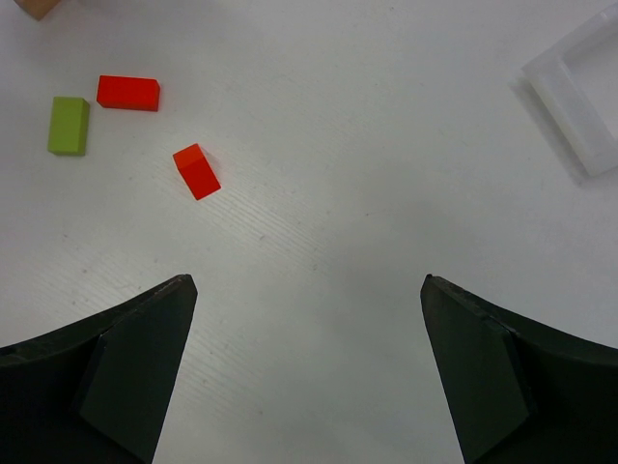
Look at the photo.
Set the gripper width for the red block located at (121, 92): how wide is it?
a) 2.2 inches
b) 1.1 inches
b
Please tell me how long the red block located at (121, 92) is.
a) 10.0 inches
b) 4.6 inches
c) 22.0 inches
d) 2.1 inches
d
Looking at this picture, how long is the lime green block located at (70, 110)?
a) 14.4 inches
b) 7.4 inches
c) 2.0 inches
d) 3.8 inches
c
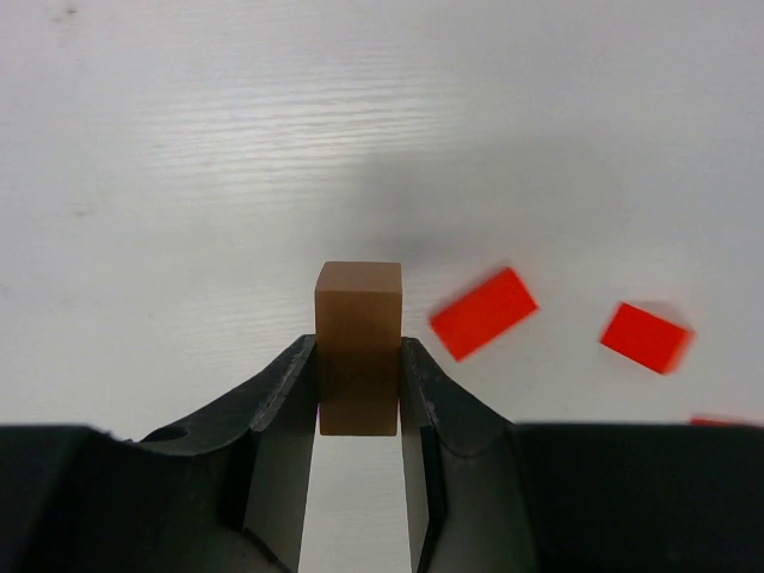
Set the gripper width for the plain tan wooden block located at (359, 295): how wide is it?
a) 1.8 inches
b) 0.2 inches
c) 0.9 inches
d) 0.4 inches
c
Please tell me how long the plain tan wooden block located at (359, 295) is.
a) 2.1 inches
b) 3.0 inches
a
